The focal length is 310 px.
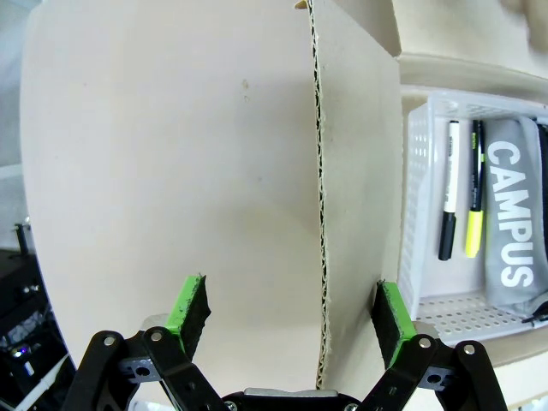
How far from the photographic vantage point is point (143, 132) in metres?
0.295

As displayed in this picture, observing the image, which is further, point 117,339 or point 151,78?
point 151,78

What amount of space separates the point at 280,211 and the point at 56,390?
174.4 cm

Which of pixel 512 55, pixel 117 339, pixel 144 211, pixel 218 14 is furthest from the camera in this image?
pixel 144 211

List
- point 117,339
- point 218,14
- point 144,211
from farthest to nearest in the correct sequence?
point 144,211, point 218,14, point 117,339

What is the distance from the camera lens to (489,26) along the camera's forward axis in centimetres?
14.8

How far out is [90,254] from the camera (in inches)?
13.21

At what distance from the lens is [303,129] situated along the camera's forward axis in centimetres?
28.1

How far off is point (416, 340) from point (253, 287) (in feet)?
0.792

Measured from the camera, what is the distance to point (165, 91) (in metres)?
0.284

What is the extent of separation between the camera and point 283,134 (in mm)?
284

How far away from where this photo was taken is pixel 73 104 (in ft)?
0.967

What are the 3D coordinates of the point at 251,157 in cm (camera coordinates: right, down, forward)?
(-2.2, -5.0, 29.2)

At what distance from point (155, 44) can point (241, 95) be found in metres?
0.111

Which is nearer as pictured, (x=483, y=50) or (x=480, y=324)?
(x=483, y=50)

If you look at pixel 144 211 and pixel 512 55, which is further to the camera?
pixel 144 211

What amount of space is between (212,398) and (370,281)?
0.088 metres

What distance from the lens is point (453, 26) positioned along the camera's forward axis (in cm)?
15.2

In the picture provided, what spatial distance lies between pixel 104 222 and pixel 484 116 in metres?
0.418

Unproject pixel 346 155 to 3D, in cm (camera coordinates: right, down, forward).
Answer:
(2.5, -1.9, 10.4)

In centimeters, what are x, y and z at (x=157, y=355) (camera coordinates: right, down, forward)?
(-3.6, 4.5, 8.5)

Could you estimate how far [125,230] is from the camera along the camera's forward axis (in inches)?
12.69

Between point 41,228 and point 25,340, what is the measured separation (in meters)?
1.564
